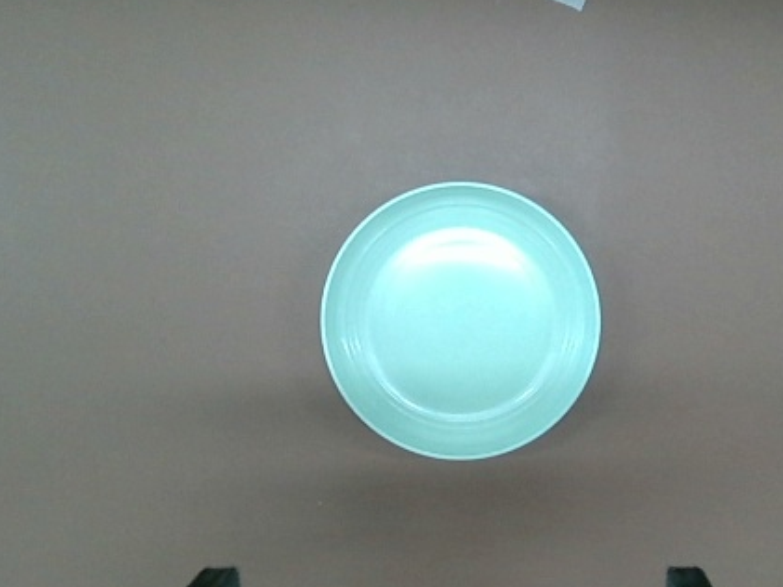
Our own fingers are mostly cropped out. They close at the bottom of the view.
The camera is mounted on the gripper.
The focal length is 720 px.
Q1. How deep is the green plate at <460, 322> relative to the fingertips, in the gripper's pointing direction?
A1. 37 cm

